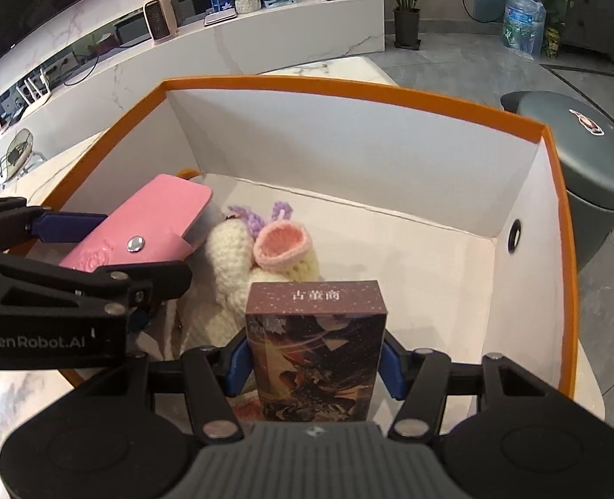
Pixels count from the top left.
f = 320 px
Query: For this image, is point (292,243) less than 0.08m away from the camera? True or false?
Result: false
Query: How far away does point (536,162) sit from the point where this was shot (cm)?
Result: I'd estimate 15.4cm.
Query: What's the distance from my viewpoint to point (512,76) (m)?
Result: Depth: 1.192m.
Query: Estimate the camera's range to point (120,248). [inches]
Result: I'd say 5.9in.
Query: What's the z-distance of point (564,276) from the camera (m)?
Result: Roughly 0.097m from the viewpoint.
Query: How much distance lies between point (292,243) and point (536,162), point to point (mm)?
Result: I get 152mm.
